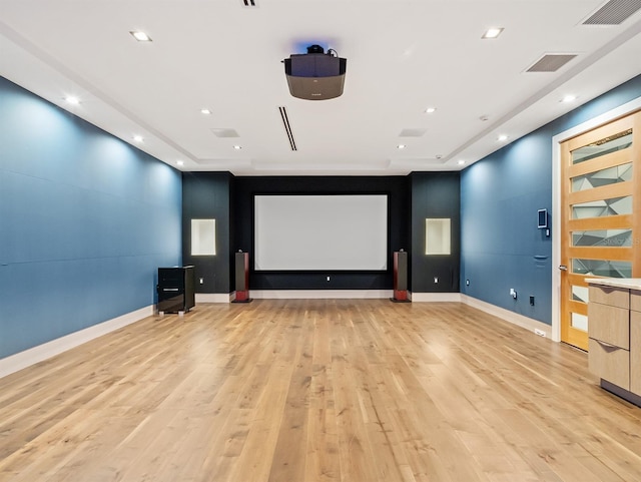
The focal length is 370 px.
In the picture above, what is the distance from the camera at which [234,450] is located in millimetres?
2205

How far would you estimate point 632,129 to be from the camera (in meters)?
3.64

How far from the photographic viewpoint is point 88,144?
4.96 m

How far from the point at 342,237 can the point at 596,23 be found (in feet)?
21.6

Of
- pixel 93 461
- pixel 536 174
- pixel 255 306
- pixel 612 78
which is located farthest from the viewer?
pixel 255 306

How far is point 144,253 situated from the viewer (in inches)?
255

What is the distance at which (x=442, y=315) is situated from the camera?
670 cm

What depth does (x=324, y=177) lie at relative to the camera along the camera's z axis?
9.01 m

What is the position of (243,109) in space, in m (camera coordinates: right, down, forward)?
(-0.98, -1.68, 4.71)

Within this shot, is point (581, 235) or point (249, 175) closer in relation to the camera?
point (581, 235)

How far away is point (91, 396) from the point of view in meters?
3.04

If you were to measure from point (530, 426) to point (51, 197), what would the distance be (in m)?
5.16

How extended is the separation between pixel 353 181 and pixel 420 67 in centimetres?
543

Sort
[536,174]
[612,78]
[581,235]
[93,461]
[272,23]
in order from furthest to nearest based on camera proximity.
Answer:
[536,174] → [581,235] → [612,78] → [272,23] → [93,461]

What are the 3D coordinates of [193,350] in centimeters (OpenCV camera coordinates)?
(-152, 131, 441)

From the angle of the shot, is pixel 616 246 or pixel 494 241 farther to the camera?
pixel 494 241

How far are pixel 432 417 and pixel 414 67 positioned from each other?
123 inches

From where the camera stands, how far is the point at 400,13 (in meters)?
2.77

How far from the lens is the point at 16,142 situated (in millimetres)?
3758

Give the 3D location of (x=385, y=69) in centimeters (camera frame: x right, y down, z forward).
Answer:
(64, -170, 364)

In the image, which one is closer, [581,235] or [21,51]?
[21,51]

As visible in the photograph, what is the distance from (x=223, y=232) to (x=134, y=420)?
19.4ft

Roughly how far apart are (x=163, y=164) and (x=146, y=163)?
0.76 m
